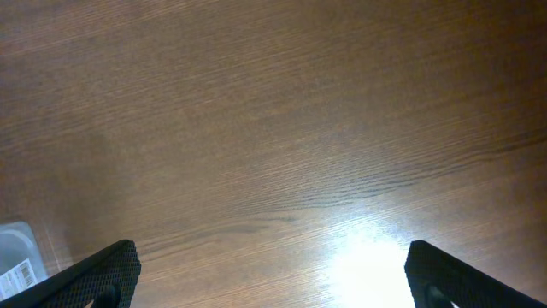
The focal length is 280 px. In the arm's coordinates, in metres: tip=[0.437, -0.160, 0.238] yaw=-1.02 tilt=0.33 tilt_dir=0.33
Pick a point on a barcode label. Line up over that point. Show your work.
Barcode label: at (18, 279)
Spot straight below the gripper: (256, 159)
Error right in the image ≈ -0.257 m
Error up in the image ≈ -0.124 m
Image right, in the arm's axes = (cos(yaw), sin(yaw)) = (cos(-1.02), sin(-1.02)) = (0.523, -0.852)
Image up, in the arm's axes = (-sin(yaw), cos(yaw)) = (0.852, 0.523)
Move = error right * image right + error up * image up = -0.257 * (0.523, -0.852) + (-0.124) * (0.852, 0.523) = (-0.240, 0.154) m
Target = tip + move = (0.437, -0.160) + (-0.240, 0.154) = (0.197, -0.006) m
Length of the move = sqrt((-0.240)^2 + 0.154^2) = 0.285 m
Already lined up (within 0.02 m)? 0.285 >= 0.02, so no
